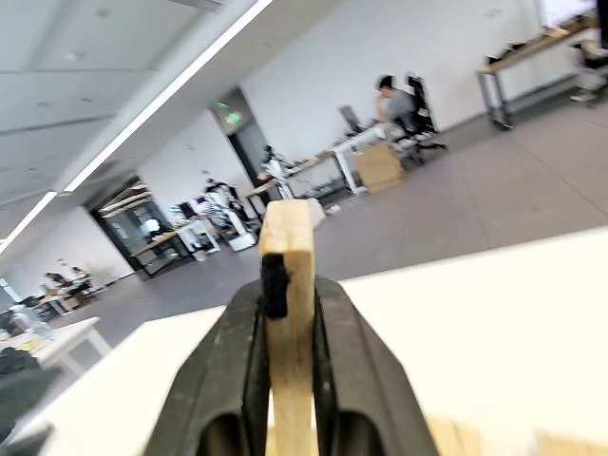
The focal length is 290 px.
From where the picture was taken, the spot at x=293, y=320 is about 7.5 cm away.
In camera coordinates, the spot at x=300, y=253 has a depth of 7.0 cm.
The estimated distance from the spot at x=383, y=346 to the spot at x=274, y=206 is 5.3 cm.
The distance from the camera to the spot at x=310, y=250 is 7.0 cm.
